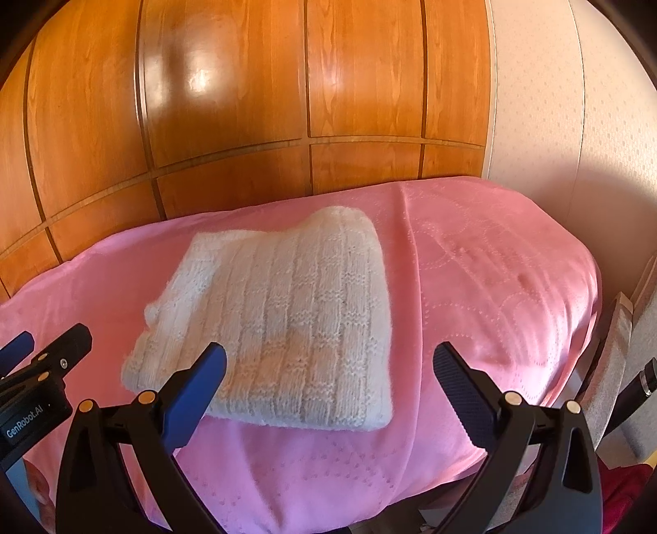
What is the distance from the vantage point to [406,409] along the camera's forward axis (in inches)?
7.11

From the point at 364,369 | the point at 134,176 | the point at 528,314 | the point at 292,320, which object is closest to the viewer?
the point at 364,369

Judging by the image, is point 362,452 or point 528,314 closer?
point 362,452

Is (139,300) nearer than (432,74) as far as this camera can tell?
Yes

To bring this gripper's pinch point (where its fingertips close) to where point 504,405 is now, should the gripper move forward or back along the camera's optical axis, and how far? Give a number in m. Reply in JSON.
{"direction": "back", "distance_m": 0.073}

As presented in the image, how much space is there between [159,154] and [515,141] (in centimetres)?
115.6

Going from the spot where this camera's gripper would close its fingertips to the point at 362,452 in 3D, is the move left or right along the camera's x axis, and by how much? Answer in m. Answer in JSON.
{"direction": "right", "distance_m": 0.025}

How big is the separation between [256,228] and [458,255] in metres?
0.355

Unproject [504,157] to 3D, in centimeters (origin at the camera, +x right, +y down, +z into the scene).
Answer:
(70.6, -46.9, 74.7)

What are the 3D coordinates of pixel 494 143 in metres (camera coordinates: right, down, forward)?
(0.676, -0.533, 0.759)

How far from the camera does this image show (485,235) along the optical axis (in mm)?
434

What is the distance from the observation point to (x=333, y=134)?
0.579 metres

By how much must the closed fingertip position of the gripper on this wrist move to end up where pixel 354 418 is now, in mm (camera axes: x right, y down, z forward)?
(14, 48, 1)

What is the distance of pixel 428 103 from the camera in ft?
2.020

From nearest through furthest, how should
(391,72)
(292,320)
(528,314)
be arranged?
1. (292,320)
2. (528,314)
3. (391,72)

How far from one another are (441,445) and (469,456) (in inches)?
1.42

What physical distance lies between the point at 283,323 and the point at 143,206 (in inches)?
21.05

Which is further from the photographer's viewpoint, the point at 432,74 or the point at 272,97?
the point at 432,74

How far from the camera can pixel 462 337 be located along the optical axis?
0.251m

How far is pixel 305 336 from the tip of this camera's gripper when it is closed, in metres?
0.050

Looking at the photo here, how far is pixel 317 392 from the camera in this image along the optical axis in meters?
0.143

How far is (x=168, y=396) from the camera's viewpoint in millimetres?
63

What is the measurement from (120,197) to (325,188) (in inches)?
21.16

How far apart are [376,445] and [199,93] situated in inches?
26.07

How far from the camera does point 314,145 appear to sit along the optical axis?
57.5 centimetres

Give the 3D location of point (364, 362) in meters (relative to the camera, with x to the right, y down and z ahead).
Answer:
(0.024, 0.059, 0.160)

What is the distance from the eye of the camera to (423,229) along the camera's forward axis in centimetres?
44.1
